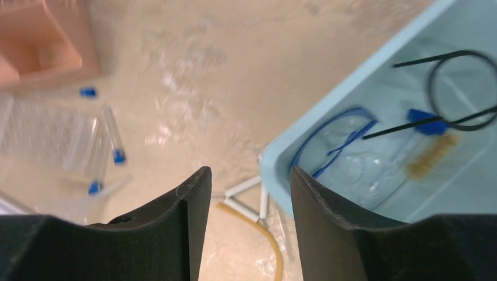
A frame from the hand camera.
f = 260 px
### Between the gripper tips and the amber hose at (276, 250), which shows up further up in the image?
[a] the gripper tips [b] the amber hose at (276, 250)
[a] the gripper tips

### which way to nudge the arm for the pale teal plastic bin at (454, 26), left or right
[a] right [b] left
[a] right

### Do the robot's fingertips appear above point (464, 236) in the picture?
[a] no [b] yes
[b] yes

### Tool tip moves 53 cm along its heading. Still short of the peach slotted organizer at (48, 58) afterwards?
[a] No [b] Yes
[a] No

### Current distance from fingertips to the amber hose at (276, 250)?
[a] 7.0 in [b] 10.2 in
[b] 10.2 in

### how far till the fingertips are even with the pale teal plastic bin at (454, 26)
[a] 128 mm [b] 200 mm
[b] 200 mm

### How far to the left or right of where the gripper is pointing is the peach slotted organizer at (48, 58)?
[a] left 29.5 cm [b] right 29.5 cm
[a] left 29.5 cm

